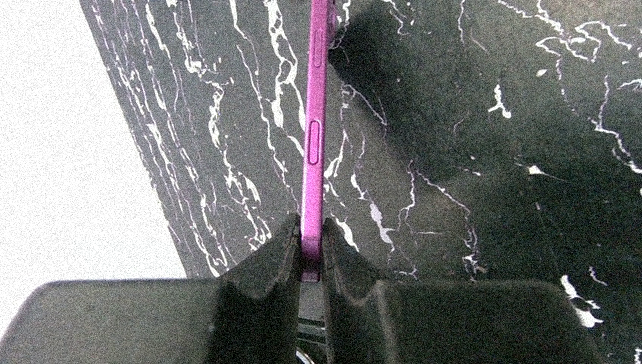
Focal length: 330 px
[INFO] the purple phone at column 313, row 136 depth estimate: 4.8 in
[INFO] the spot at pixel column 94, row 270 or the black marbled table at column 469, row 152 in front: the black marbled table at column 469, row 152
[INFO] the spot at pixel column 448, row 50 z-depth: 6.3 in
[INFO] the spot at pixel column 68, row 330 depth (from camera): 1.2 in
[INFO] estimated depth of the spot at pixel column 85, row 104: 20.0 in
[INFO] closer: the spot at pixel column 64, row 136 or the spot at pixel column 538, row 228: the spot at pixel column 538, row 228
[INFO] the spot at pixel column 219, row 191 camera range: 14.4 in
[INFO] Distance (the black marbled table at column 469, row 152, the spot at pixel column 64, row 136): 21.9 in
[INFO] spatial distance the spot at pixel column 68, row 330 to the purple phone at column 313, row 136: 3.9 in
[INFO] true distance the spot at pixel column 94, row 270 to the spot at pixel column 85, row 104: 10.1 in
